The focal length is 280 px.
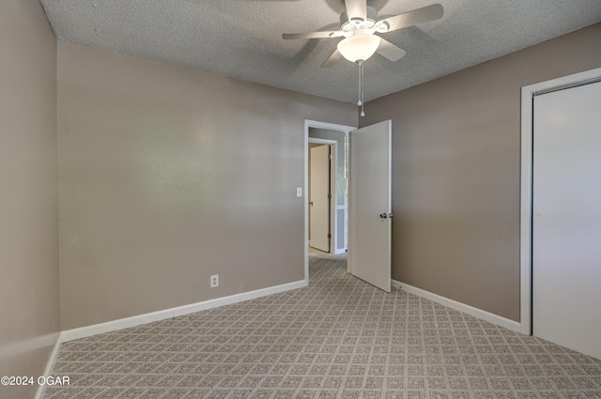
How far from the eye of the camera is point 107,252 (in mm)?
2430

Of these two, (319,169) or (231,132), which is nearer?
(231,132)

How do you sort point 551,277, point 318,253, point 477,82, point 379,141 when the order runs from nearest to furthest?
point 551,277 < point 477,82 < point 379,141 < point 318,253

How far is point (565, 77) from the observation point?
7.11ft

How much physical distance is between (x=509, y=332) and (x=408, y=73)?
2557mm

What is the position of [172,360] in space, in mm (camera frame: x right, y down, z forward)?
(-926, 1160, 2057)

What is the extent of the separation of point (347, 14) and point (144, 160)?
2.07 m

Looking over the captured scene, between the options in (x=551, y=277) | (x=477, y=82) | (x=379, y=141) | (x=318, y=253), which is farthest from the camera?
(x=318, y=253)

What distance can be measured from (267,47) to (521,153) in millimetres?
2311

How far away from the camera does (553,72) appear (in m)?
2.24

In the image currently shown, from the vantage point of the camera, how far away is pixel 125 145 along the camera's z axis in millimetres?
2494

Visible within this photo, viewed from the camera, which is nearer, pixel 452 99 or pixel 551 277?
pixel 551 277

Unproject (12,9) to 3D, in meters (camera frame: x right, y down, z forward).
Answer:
(-1.36, -0.90, 1.34)

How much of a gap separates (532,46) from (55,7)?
352 centimetres

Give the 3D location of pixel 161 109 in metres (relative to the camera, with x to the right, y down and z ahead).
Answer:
(-1.30, -0.84, 2.65)

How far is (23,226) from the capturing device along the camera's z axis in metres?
1.45

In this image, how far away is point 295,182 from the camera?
11.5 ft

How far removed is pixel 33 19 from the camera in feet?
5.42

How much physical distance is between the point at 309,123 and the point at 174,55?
5.44 feet

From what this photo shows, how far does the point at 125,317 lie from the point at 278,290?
1548 millimetres

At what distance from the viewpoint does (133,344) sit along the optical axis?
226cm

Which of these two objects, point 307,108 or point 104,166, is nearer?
point 104,166

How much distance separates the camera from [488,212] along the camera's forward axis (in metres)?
2.64
